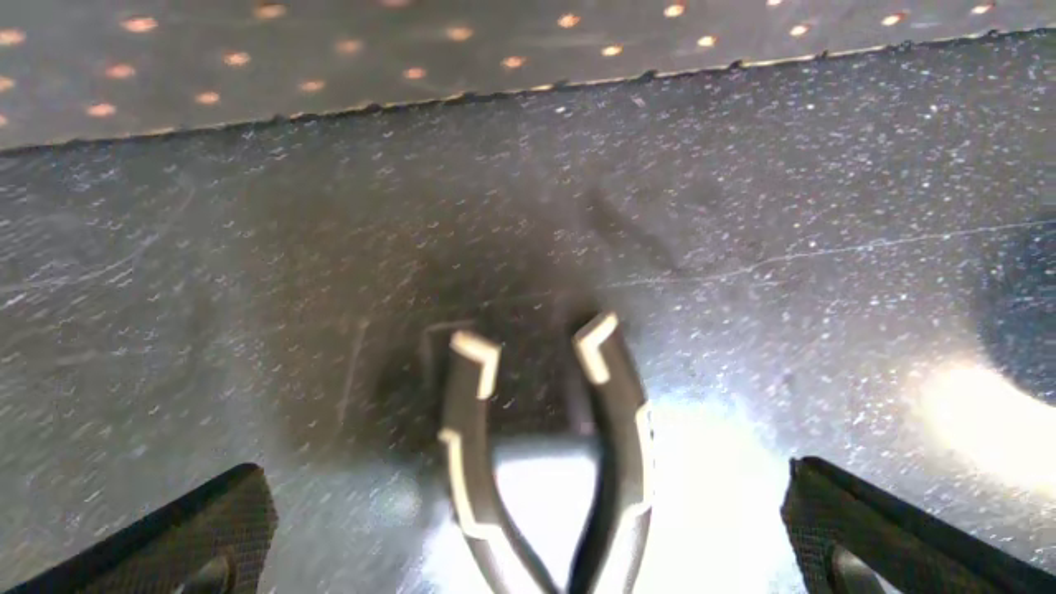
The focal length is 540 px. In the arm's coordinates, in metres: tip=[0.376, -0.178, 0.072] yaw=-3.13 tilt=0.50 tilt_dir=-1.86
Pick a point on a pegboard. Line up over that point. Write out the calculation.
Pegboard: pixel (119, 66)
Where the gripper would land: (498, 423)
Error right in the image ≈ -0.092 m
Error up in the image ≈ 0.089 m
Image right, in the arm's axes = (cos(yaw), sin(yaw)) = (cos(-3.13), sin(-3.13)) = (-1.000, -0.012)
Image up, in the arm's axes = (-sin(yaw), cos(yaw)) = (0.012, -1.000)
Move = error right · image right + error up · image up = -0.092 · (-1.000, -0.012) + 0.089 · (0.012, -1.000) = (0.093, -0.088) m
Goal = tip + move = (0.376, -0.178) + (0.093, -0.088) = (0.469, -0.266) m
Length of the move = √(0.093² + (-0.088)²) = 0.128 m
Already lined up (within 0.02 m)? 0.128 ≥ 0.02, so no
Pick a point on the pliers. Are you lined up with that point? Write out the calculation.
Pliers: pixel (611, 551)
Where the gripper would land: (498, 423)
Error right in the image ≈ 0.029 m
Error up in the image ≈ -0.030 m
Image right, in the arm's axes = (cos(yaw), sin(yaw)) = (cos(-3.13), sin(-3.13)) = (-1.000, -0.012)
Image up, in the arm's axes = (-sin(yaw), cos(yaw)) = (0.012, -1.000)
Move = error right · image right + error up · image up = 0.029 · (-1.000, -0.012) + (-0.030) · (0.012, -1.000) = (-0.029, 0.030) m
Goal = tip + move = (0.376, -0.178) + (-0.029, 0.030) = (0.347, -0.148) m
Length of the move = √((-0.029)² + 0.030²) = 0.042 m
Lined up (within 0.02 m)? 0.042 ≥ 0.02, so no
